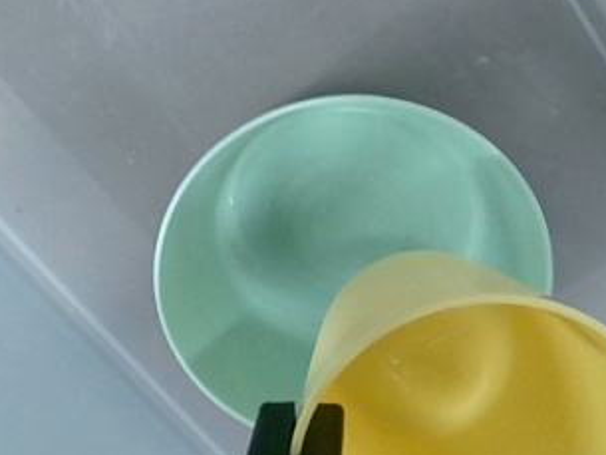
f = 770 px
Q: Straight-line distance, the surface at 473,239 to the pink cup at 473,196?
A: I can't tell, because I don't see any pink cup.
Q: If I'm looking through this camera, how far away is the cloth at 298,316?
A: I'd need a view that shows the cloth, and this one doesn't.
Q: cup visible?
A: yes
